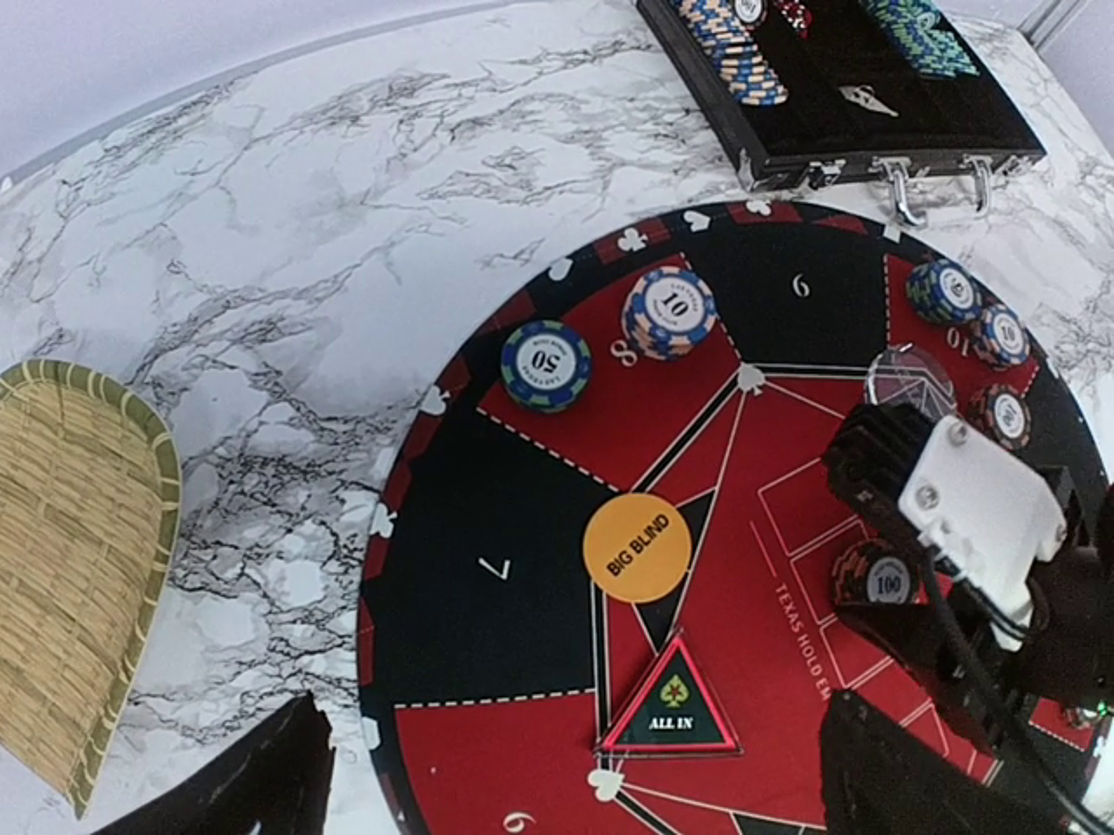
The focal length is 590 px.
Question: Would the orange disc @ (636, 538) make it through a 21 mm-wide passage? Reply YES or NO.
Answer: NO

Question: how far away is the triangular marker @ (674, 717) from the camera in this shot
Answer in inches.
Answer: 9.3 in

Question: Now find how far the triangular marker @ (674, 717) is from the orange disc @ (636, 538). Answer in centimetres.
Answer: 8.3 cm

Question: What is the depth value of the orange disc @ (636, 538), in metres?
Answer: 0.255 m

